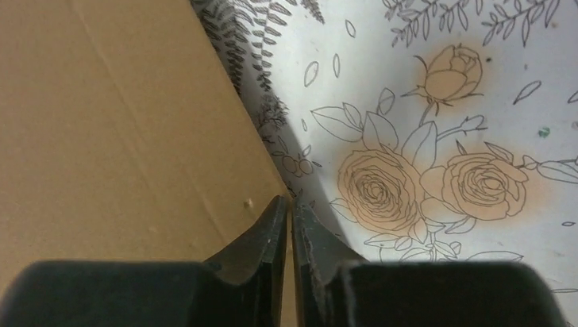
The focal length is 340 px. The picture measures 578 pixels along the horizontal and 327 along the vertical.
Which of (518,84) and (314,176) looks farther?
(314,176)

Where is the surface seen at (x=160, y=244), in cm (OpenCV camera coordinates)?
(-5.3, 3.3, 14.3)

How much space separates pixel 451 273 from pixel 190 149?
13.0 cm

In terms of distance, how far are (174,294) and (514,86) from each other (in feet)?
0.355

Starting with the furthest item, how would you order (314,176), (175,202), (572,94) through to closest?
(314,176), (175,202), (572,94)

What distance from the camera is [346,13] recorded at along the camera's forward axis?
0.123m

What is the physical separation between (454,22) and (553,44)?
0.087ft

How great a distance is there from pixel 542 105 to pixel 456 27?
0.111 feet

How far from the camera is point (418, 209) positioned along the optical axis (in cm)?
13.8

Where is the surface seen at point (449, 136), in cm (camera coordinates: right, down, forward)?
(5.5, -0.9, 11.7)

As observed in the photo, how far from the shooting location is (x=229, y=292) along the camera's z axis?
37mm

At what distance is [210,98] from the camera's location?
149mm

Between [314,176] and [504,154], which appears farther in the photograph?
[314,176]

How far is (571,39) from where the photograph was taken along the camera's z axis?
8.7cm

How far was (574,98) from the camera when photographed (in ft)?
0.301

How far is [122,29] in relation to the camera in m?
0.139

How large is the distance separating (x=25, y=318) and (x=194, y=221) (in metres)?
0.120

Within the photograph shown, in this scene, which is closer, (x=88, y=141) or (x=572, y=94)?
(x=572, y=94)

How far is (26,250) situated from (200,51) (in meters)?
0.101

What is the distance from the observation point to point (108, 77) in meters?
0.138

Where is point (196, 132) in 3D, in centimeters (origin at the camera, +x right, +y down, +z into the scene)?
(-4.0, -1.4, 14.8)

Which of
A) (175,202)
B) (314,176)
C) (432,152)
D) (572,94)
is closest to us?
(572,94)

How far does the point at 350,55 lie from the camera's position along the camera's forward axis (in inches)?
5.08
